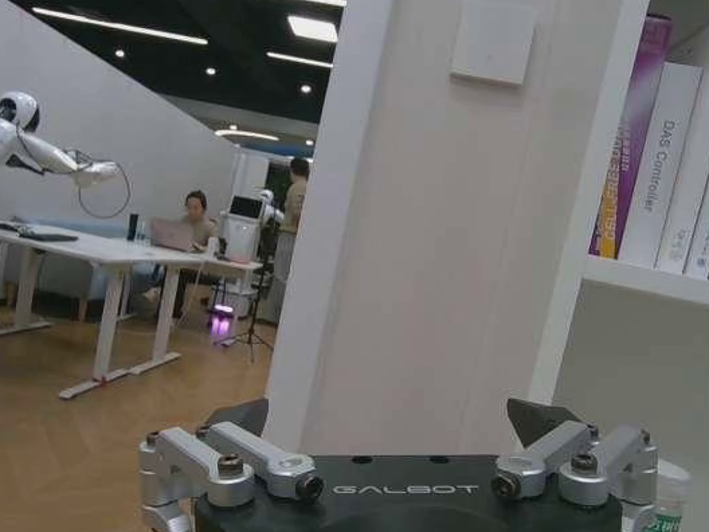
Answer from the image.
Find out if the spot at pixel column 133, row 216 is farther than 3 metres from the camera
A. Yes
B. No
A.
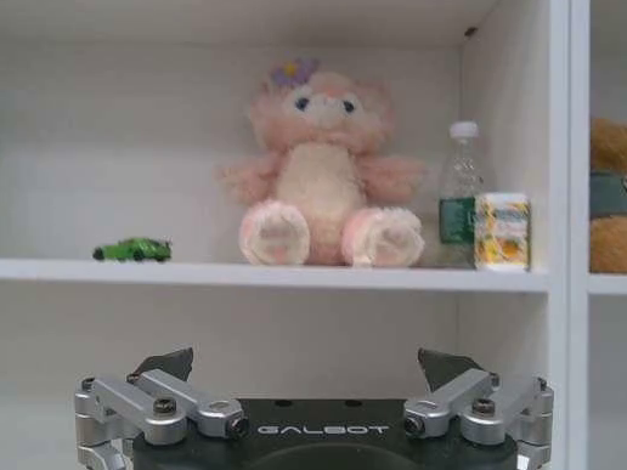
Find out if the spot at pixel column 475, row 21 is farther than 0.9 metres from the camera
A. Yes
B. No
B.
